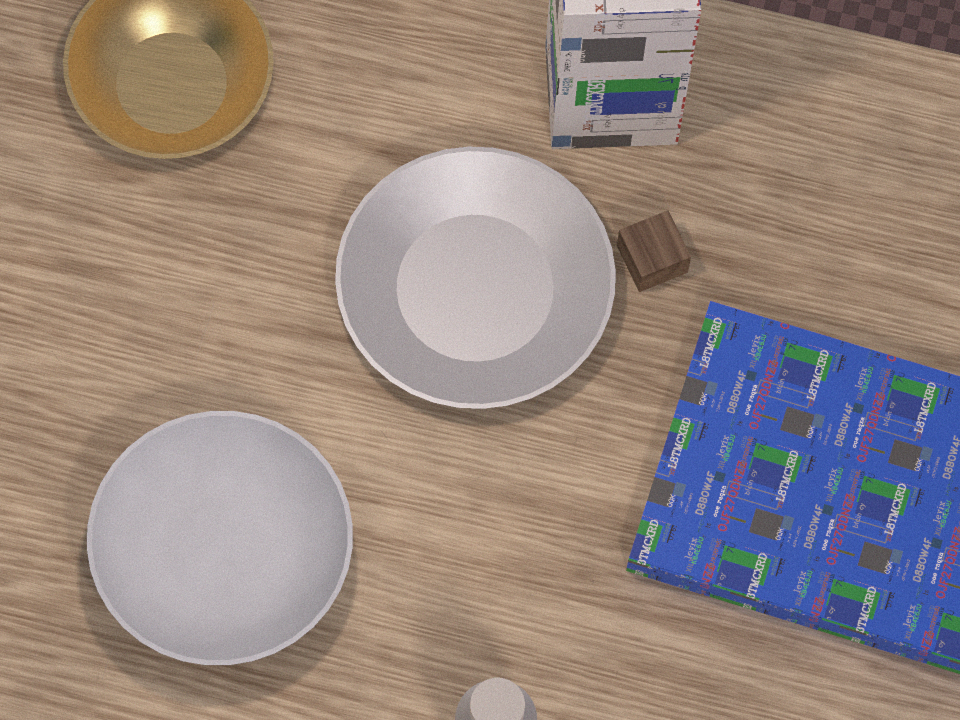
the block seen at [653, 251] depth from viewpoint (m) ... 2.2
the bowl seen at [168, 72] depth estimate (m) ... 2.2
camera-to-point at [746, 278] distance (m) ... 2.2
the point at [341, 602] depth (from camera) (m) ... 2.1
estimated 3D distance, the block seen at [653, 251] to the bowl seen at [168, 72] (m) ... 0.3
